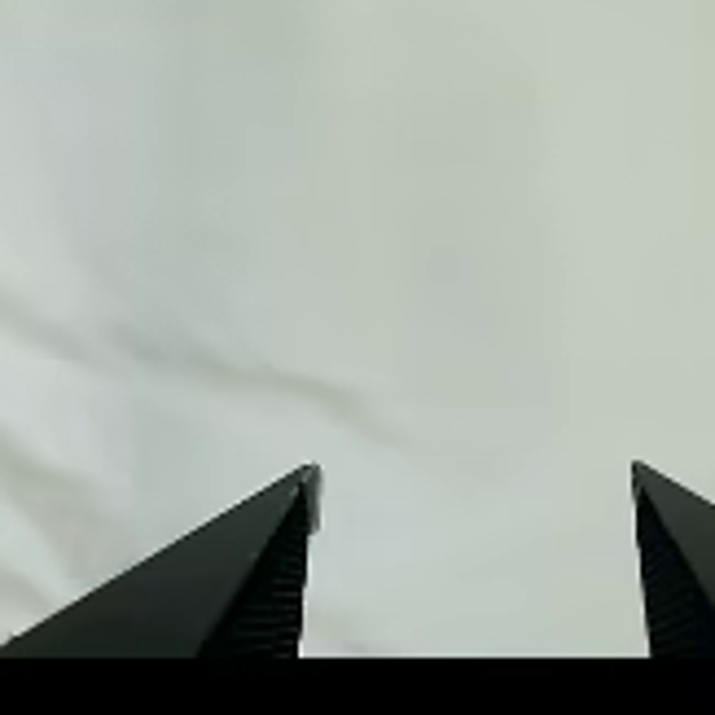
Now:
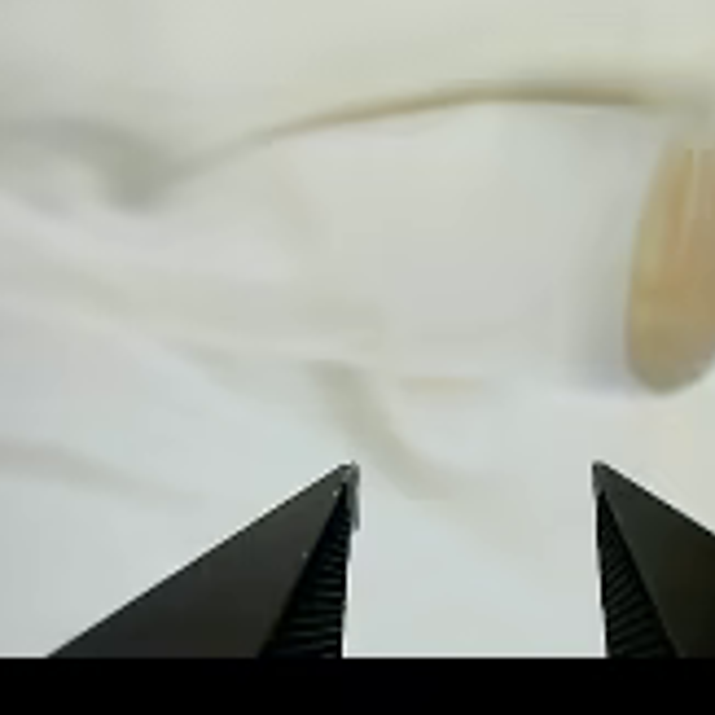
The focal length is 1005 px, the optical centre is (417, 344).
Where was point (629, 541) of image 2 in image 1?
on the gripper
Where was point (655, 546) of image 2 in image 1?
on the gripper
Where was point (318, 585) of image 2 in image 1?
on the gripper
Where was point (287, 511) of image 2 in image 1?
on the gripper
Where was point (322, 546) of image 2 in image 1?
on the gripper
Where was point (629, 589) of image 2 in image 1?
on the gripper
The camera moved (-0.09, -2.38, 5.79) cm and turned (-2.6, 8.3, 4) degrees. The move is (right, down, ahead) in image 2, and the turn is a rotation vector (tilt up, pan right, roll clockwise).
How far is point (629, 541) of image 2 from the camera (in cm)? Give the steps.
Same point in image 1: it moves with the camera, so can't triangulate
Depth by eye ≈ 13.5 cm
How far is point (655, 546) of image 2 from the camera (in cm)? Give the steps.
Same point in image 1: it moves with the camera, so can't triangulate
Depth by eye ≈ 13.1 cm
